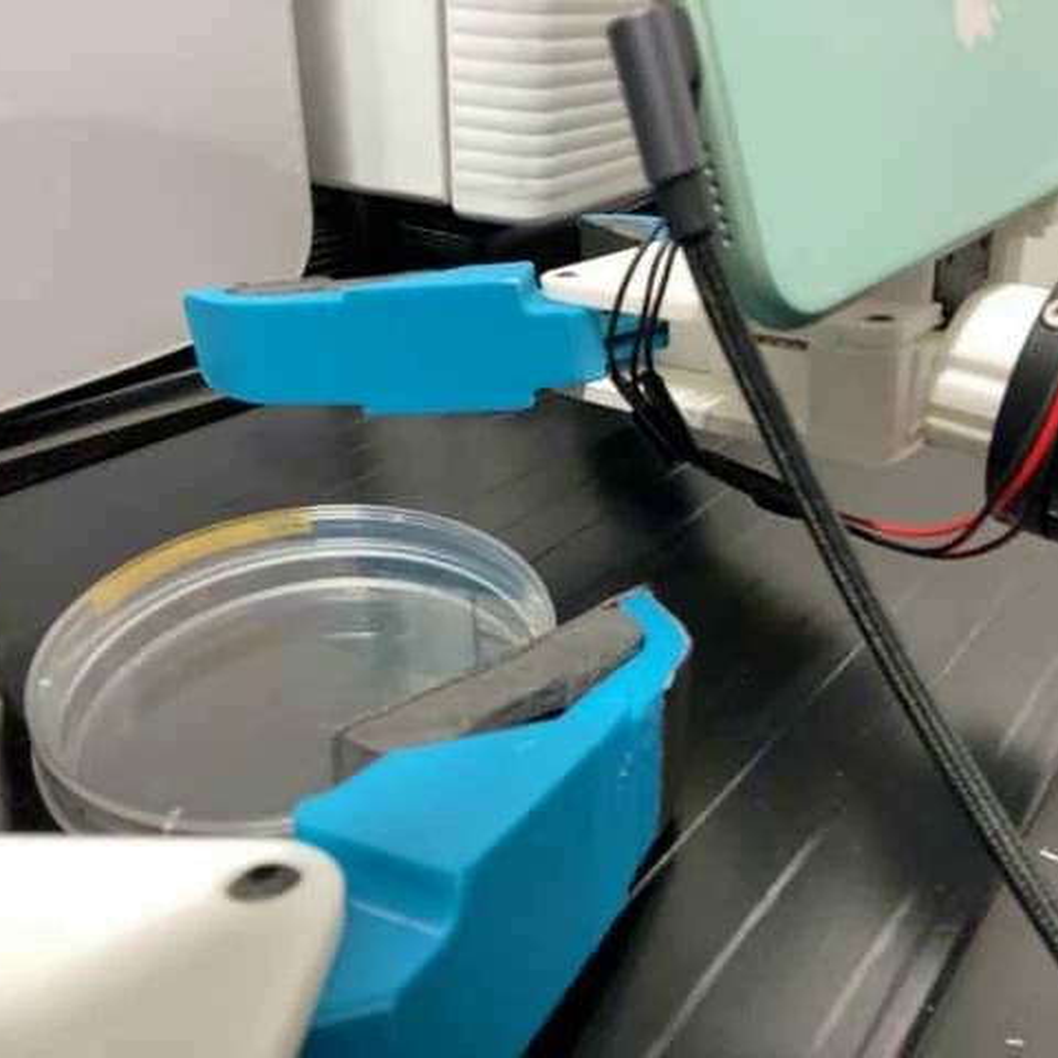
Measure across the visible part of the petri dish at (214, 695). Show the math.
Physical size ≈ 9.1 cm
Opposite edges: (46, 805), (445, 518)
Size in the image = √((445 - 46)² + (805 - 518)²) = 491 px
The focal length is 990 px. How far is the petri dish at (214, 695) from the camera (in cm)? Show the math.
Depth = focal length × physical size / size in the image = 990 × 9.1 / 491 = 18.3 cm
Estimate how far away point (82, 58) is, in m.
0.27
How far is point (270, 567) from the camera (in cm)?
21.0
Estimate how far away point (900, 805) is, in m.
0.17
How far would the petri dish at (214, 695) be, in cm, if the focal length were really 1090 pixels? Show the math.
Depth = focal length × physical size / size in the image = 1090 × 9.1 / 491 = 20.2 cm
